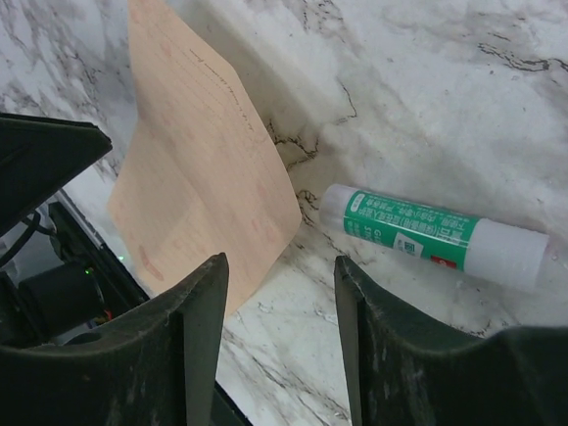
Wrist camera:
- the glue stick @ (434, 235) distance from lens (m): 0.131
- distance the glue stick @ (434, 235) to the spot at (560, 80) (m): 0.059
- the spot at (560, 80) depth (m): 0.110
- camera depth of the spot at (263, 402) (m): 0.276
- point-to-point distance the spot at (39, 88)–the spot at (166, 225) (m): 0.203
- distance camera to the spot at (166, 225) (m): 0.283
